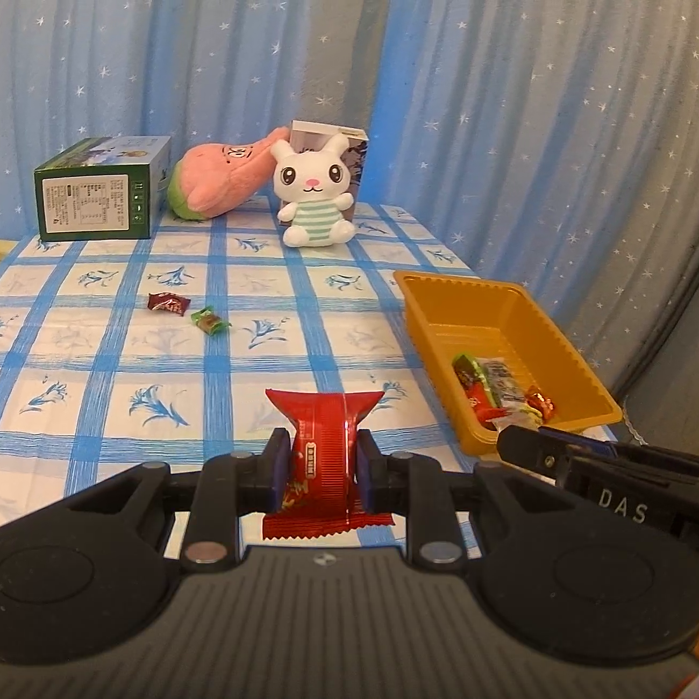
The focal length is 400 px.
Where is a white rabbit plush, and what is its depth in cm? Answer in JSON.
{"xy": [312, 180], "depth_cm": 60.1}
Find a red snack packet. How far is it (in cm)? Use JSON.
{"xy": [321, 498], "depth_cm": 12.8}
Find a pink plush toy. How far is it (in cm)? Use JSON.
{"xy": [213, 178], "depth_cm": 62.5}
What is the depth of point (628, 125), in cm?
73.4
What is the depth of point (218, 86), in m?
0.766
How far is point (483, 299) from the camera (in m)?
0.549
